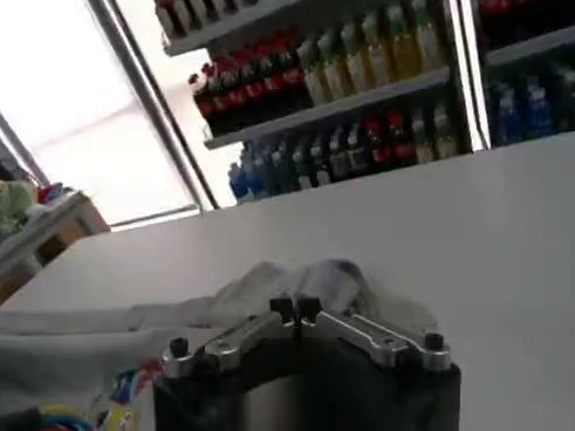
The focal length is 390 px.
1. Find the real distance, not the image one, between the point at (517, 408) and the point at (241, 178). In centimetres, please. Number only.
139.8
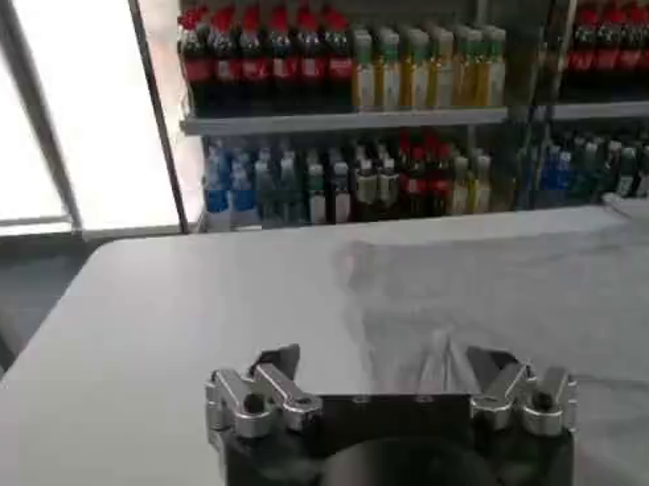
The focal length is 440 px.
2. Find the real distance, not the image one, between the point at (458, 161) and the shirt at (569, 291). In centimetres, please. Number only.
95.3
